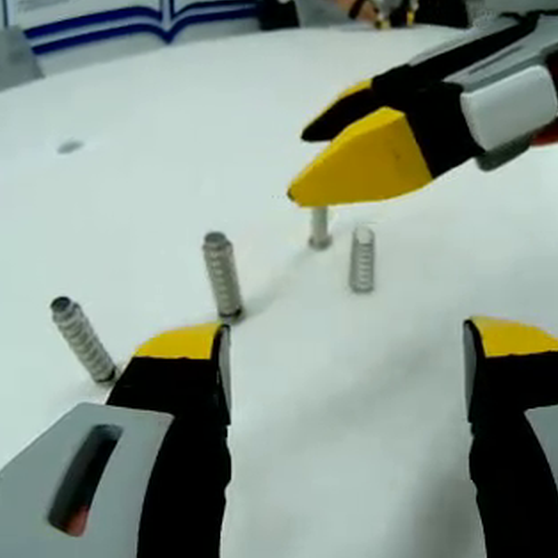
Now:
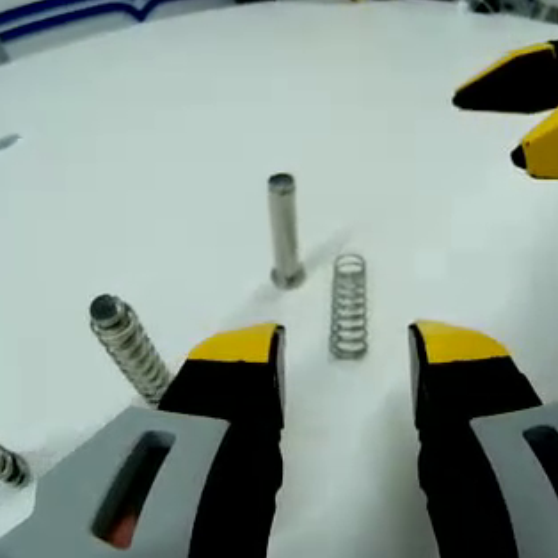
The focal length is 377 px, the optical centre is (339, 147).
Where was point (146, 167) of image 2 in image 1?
[205, 168]
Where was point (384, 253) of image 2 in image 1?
[389, 228]
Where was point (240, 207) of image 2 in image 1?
[283, 197]
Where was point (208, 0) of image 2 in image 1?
[233, 25]
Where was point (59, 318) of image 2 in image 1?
[146, 270]
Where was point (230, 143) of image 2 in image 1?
[271, 152]
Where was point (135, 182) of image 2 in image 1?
[198, 178]
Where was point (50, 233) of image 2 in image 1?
[130, 214]
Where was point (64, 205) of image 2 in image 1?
[139, 194]
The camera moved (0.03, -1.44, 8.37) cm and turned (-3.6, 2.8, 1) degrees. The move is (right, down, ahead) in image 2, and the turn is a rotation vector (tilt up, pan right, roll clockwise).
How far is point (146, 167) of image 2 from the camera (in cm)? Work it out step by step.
In image 1: (205, 168)
Lens distortion: too large to triangulate
Estimated depth ≈ 26.2 cm
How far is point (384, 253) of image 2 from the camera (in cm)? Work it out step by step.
In image 1: (389, 228)
Lens distortion: small
With the camera's turn undone = (389, 228) rotated by (3.6, -2.8, -1) degrees = (371, 202)
Disparity in y = 202 - 253 = -51 px
Pixels from centre = 202 - 147 = 55 px
Depth = (focal length * move down - pixels from centre * move ahead) / disparity = (377 * (-1.44) - 55 * 8.37) / (-51) = (-542.88 - 460.35) / (-51) = -1003.23 / (-51) = 19.7 cm
